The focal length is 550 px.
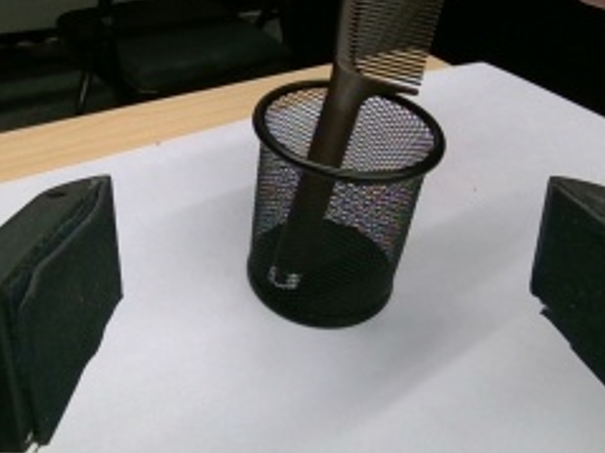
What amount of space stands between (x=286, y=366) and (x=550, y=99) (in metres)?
0.439

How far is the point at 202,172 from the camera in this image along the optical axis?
1.253ft

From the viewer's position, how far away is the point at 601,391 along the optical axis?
0.276 meters

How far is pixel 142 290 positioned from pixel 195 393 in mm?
71

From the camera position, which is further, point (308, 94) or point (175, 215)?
point (175, 215)

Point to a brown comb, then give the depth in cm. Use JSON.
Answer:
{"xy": [361, 66], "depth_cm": 25.7}

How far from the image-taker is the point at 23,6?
1.432 m

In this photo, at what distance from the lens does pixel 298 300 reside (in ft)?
0.918

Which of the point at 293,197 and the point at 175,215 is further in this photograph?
the point at 175,215

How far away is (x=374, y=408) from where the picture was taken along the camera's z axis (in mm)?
254

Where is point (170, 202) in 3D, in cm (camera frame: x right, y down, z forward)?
(-8.6, -1.6, 35.3)

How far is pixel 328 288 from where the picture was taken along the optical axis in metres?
0.272

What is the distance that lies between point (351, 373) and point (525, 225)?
0.609 feet

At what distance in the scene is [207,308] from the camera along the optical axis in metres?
0.288

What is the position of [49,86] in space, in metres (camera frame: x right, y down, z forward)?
(-0.818, -0.452, 1.731)

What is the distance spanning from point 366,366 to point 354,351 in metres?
0.010

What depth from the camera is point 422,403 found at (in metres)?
0.259

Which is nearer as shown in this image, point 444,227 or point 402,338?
point 402,338
